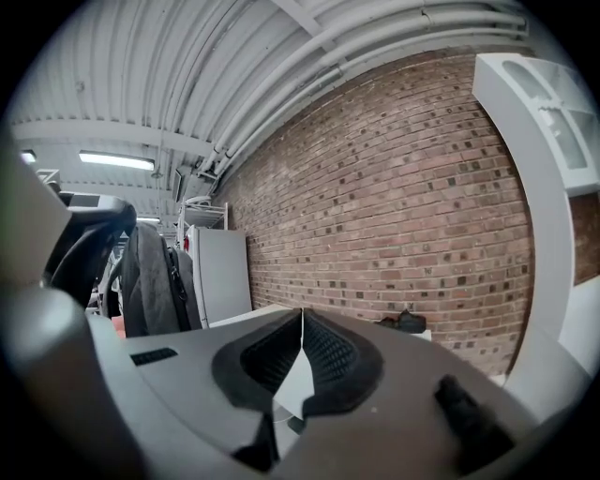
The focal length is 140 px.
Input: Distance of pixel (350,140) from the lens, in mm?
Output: 803 mm
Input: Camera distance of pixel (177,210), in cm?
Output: 359.3 cm
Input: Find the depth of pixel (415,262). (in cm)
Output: 58.8 cm
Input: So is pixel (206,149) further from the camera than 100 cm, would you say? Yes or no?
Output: yes
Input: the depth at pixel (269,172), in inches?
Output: 53.1 in
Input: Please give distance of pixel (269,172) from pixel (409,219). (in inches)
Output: 50.7 in
